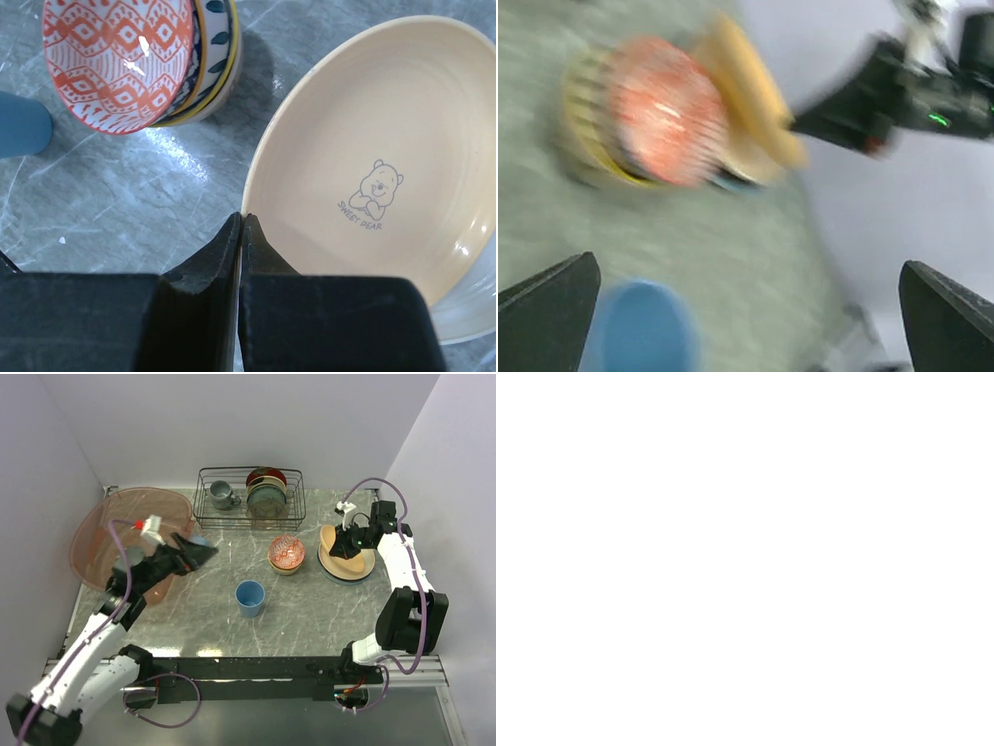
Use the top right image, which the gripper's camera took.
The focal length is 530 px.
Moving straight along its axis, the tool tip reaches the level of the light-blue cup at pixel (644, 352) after 7.3cm.
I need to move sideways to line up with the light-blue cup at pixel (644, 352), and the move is 8.0cm to the left.
